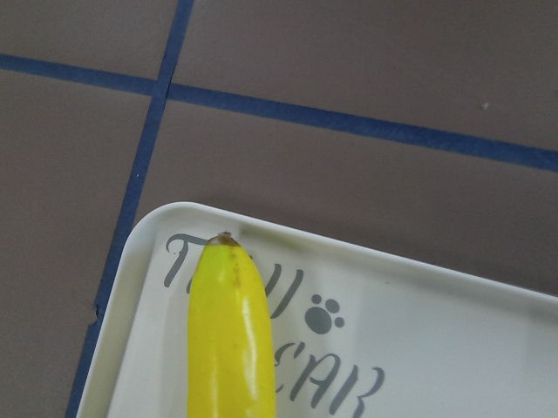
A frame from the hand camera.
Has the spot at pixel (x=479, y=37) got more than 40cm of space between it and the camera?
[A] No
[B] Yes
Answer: A
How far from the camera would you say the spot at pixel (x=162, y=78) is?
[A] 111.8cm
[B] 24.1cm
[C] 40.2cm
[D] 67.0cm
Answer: B
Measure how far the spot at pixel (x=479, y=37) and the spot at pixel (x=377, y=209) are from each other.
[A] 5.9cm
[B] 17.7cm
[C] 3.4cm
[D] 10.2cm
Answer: D
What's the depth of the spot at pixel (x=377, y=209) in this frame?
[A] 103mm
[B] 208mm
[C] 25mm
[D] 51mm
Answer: B
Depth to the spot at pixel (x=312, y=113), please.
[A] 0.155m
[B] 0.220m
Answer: B
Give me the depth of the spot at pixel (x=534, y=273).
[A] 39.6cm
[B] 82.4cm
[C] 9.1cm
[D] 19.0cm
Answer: D
